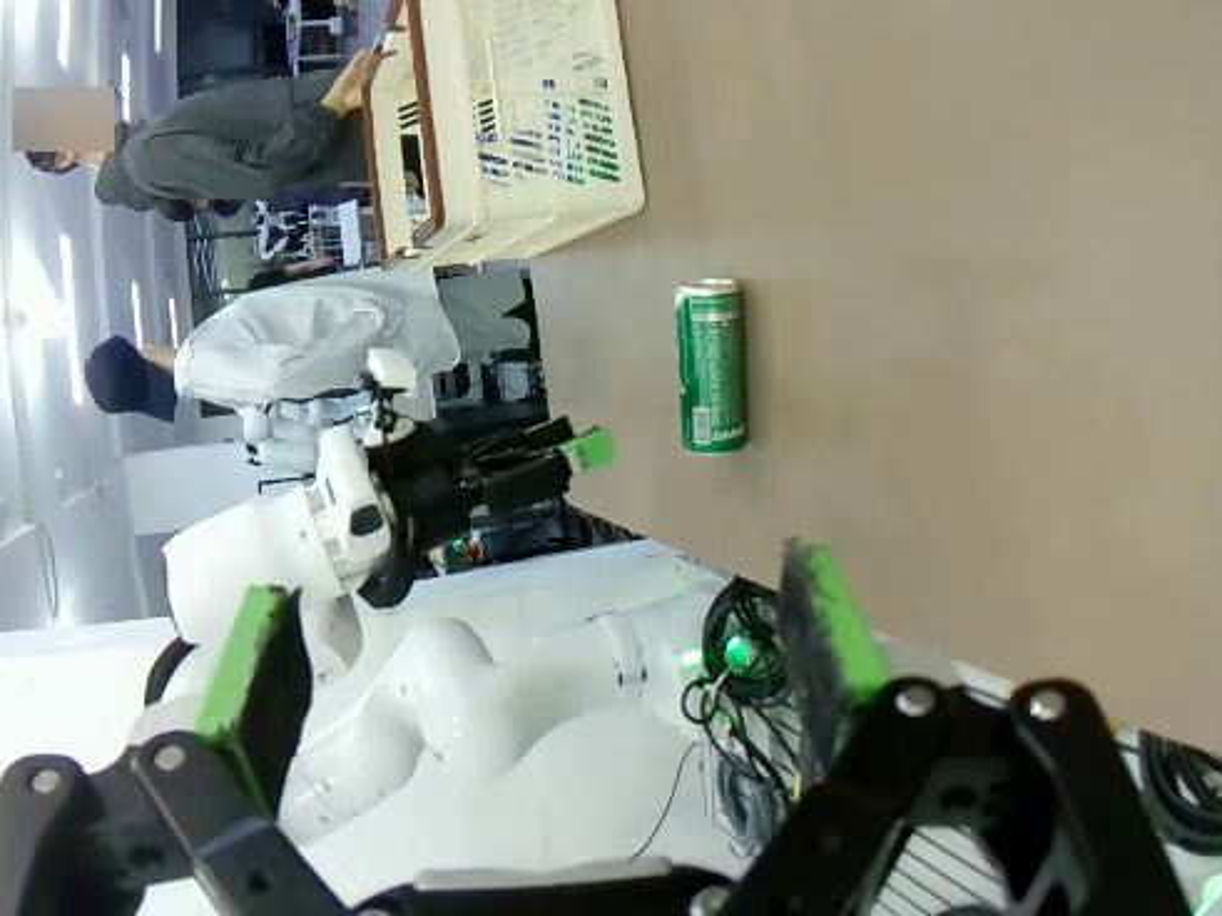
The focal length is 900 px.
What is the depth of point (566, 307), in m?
1.085
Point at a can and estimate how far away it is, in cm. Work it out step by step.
Pixel: (715, 364)
Endpoints: (709, 279), (714, 454)
Span in the image = sqrt((714 - 709)^2 + (454 - 279)^2) = 175 px
Actual span: about 13.2 cm
Distance = focal length * actual span / span in the image = 900 * 13.2 / 175 = 67.9 cm
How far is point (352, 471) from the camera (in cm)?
58.5
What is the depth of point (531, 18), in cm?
80.8
